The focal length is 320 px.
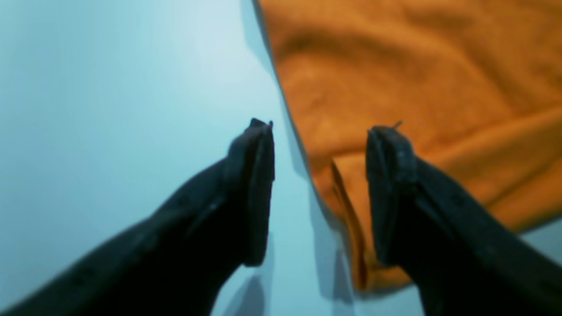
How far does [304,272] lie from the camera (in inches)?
7.08

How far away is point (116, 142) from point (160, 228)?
133 millimetres

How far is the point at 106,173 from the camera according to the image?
0.601 feet

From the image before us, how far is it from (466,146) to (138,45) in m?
0.199

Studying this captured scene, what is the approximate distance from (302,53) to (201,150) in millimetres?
81

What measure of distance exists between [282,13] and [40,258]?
18.2 cm

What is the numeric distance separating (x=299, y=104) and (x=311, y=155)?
0.031 meters

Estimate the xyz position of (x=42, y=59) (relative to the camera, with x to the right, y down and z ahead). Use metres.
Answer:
(-0.124, -0.052, 0.187)

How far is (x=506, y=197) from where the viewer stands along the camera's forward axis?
18.9cm

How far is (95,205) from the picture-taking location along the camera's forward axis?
181mm

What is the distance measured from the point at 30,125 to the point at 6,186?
0.108ft

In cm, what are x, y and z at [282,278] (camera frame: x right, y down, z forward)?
(0.1, 6.8, 17.9)

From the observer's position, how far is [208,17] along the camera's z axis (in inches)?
7.65

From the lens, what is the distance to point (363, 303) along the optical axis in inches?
7.05

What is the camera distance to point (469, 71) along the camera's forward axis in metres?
0.199

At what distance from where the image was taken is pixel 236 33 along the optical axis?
194mm

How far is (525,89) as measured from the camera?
0.650 ft

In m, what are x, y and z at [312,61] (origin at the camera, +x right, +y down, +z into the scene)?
(0.019, -0.058, 0.193)
